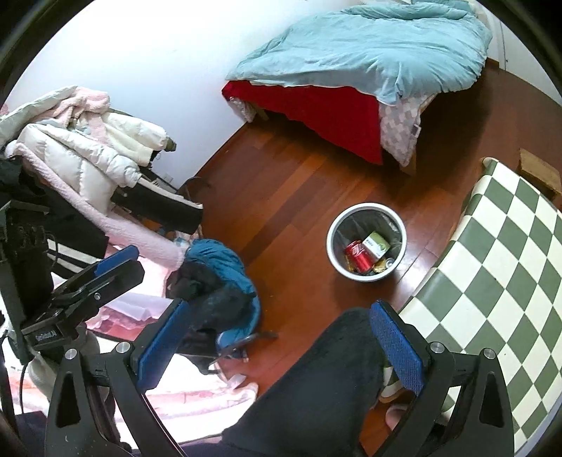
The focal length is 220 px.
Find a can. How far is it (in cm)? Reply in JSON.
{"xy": [360, 256], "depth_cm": 71.9}
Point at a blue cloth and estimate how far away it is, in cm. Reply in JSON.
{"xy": [211, 252], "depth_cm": 99.7}
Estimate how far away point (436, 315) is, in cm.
31.4
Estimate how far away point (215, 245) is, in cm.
103.4
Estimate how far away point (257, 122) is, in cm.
176.5
